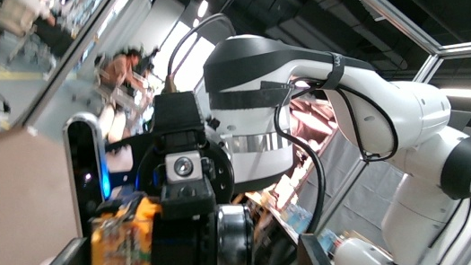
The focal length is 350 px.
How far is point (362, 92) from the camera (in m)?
0.48
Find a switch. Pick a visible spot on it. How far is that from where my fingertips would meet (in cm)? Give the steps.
Where the fingertips would meet: at (197, 242), depth ~ 16.4 cm
Switch: at (118, 248), depth ~ 14.9 cm
Ahead = object depth - fingertip depth = 14.9 - 16.4 = -1.5 cm
Right of the fingertips ~ -3.3 cm
Down from the fingertips ~ -0.3 cm
Distance = sqrt(ahead**2 + right**2 + down**2) = sqrt((-1.5)**2 + (-3.3)**2 + (-0.3)**2) = 3.6 cm
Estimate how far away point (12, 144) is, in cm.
112.4
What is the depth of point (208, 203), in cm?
15.6
